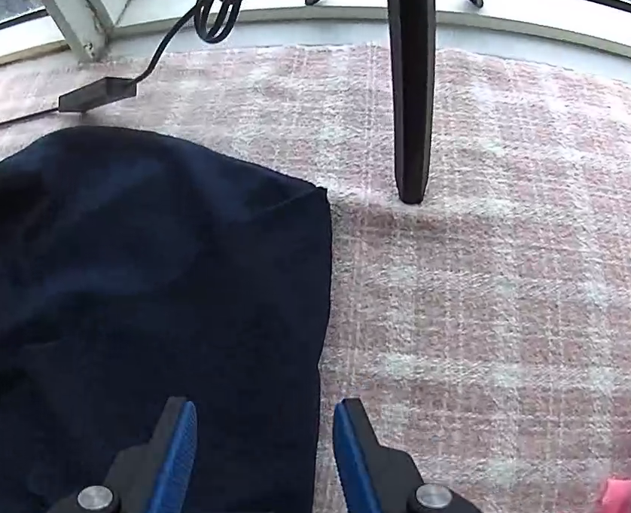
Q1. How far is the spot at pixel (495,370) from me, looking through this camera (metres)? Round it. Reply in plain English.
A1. 0.18 m or so.

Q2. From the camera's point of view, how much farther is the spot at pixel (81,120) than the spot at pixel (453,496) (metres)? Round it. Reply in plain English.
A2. Just about 0.20 m.

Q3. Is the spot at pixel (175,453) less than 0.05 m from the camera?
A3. No

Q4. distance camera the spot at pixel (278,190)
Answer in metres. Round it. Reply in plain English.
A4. I'd estimate 0.22 m.

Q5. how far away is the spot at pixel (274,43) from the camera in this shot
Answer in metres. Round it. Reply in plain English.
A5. Its depth is about 0.28 m.

